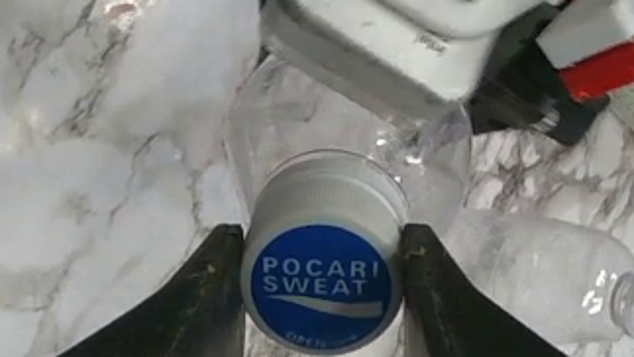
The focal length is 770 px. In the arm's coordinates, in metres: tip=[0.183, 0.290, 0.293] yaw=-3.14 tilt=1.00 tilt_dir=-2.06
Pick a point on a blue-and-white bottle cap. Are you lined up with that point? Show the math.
Blue-and-white bottle cap: at (320, 285)
Going straight down, the gripper lands at: (5, 169)
Gap right in the image: about -0.010 m (measured in the arm's xy plane; from this camera angle, the point appears right of the landing spot)
Gap up in the image: about -0.004 m
Image right, in the arm's axes = (cos(yaw), sin(yaw)) = (cos(-3.14), sin(-3.14)) = (-1.000, -0.002)
Image up, in the arm's axes = (-sin(yaw), cos(yaw)) = (0.002, -1.000)
Move = gap right * image right + gap up * image up = -0.010 * (-1.000, -0.002) + (-0.004) * (0.002, -1.000) = (0.010, 0.004) m
Target = tip + move = (0.183, 0.290) + (0.010, 0.004) = (0.193, 0.294) m
Distance to move = sqrt(0.010^2 + 0.004^2) = 0.011 m
Lined up (within 0.02 m)? 0.011 < 0.02, so yes
